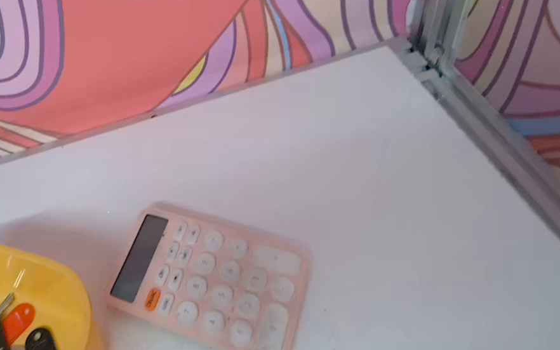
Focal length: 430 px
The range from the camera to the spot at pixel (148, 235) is thirty-four centimetres.
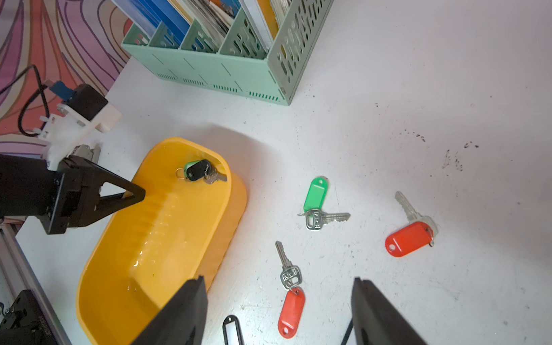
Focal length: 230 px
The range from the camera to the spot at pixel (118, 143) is forty-eight centimetres.
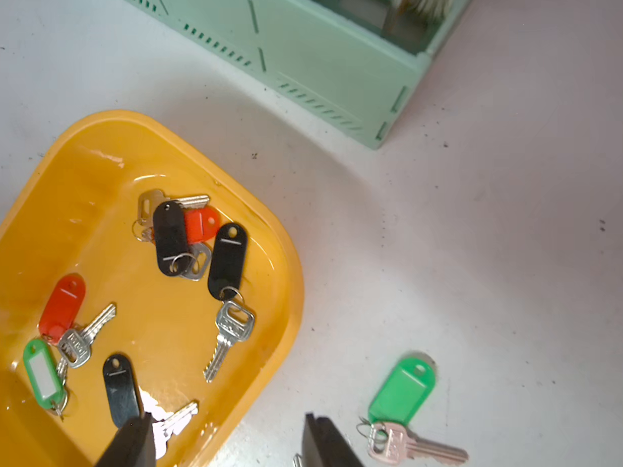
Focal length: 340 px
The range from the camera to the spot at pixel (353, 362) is twenty-two centimetres.
